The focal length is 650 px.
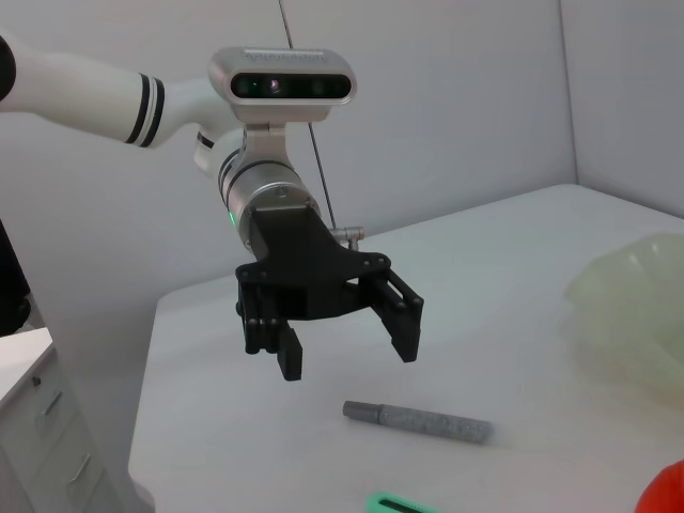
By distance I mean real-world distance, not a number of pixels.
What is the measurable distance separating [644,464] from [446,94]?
0.63 m

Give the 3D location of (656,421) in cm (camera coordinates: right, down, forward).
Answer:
(19.8, 10.6, 42.2)

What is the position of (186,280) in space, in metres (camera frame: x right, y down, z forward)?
(-0.225, 0.031, 0.894)

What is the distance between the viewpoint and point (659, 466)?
1.259 ft

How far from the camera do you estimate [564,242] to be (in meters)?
0.74

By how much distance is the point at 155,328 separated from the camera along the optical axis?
0.77 metres

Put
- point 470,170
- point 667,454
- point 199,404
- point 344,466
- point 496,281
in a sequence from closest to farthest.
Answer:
point 667,454, point 344,466, point 199,404, point 496,281, point 470,170

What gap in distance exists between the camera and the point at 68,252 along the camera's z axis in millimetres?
847

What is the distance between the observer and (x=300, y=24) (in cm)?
83.9

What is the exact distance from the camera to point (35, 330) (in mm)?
1564

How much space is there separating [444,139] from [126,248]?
1.517 feet

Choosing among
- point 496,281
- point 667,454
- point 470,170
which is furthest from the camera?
point 470,170

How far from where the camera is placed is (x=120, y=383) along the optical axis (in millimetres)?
919

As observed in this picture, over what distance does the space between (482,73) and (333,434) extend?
607 mm

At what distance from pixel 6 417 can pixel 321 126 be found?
86.2cm

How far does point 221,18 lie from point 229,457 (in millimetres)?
562

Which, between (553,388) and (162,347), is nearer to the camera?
(553,388)

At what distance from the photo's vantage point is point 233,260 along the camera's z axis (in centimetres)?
90.8

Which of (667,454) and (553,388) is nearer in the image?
(667,454)

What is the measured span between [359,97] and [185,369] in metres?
0.44

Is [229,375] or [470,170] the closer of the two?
[229,375]

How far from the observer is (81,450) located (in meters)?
1.46

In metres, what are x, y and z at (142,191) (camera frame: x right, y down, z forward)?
(-0.269, -0.086, 0.848)
